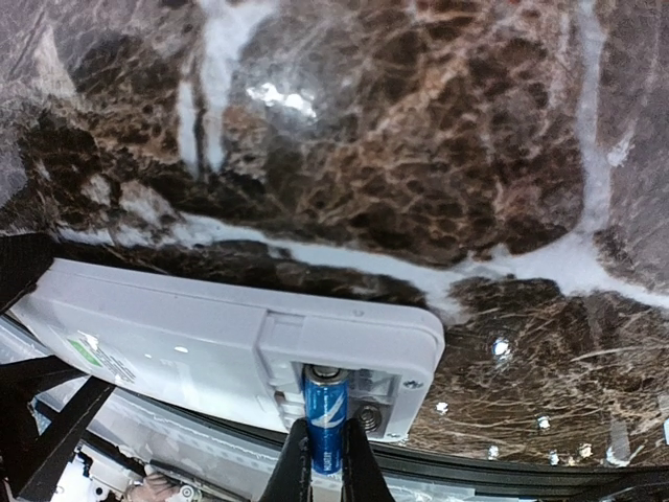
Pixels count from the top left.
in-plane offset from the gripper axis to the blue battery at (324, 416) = 0 cm to the left, 2 cm up.
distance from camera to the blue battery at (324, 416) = 8 cm.
